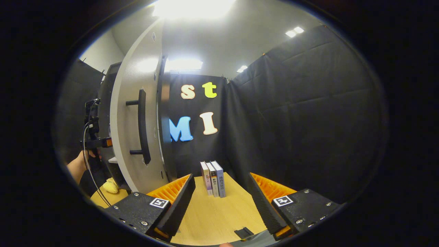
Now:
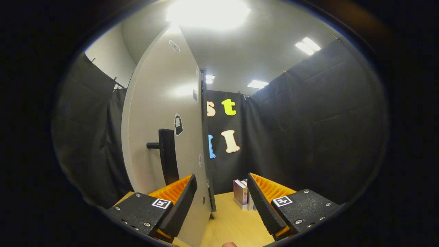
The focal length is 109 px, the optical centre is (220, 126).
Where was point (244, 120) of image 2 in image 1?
[225, 102]
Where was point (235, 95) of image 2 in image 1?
[218, 79]
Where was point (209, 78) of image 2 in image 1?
[197, 63]
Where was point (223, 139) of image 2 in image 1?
[201, 121]
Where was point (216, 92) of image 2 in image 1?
[199, 76]
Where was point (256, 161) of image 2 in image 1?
[234, 144]
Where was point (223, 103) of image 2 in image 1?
[203, 86]
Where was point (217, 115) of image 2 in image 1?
[196, 97]
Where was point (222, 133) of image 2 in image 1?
[200, 115]
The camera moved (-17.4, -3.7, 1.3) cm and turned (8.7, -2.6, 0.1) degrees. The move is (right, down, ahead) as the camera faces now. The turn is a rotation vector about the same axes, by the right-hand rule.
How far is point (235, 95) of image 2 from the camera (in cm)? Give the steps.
Match in image 1: (218, 79)
Lens distortion: too large to triangulate
Estimated depth: about 137.2 cm
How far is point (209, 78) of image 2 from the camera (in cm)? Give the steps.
Match in image 1: (197, 63)
Lens distortion: too large to triangulate
Estimated depth: about 235.0 cm
